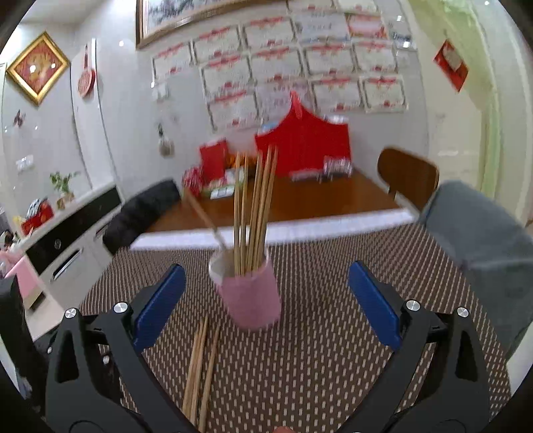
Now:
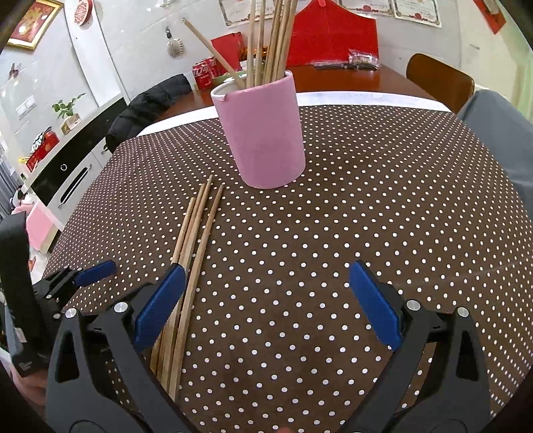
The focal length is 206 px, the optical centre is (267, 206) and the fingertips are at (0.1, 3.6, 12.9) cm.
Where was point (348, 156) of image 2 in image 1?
[319, 298]
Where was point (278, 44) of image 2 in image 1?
[258, 222]
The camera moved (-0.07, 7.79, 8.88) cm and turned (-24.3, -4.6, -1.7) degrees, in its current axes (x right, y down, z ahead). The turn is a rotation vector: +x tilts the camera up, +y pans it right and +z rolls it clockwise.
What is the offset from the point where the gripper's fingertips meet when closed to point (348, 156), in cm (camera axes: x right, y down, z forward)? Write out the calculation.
Match in image 1: (319, 298)
Lens distortion: too large to triangulate
Depth by eye ≈ 22.8 cm
Right of the camera ≈ 9.7 cm
Down from the camera ≈ -6.0 cm
From the fingertips = (right, down, depth) − fingertips = (9.7, -6.0, 22.8) − (0.1, 3.6, 12.9) = (9.6, -9.6, 9.9) cm
Would closing now pinch that exact spot? no
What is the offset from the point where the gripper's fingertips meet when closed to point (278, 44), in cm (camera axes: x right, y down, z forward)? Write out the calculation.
Match in image 1: (258, 222)
Lens distortion: too large to triangulate
Depth by eye ≈ 16.5 cm
Right of the camera ≈ 1.2 cm
Down from the camera ≈ -16.8 cm
From the fingertips = (right, down, depth) − fingertips = (1.2, -16.8, 16.5) − (0.1, 3.6, 12.9) = (1.1, -20.4, 3.6) cm
Would closing now pinch that exact spot? no
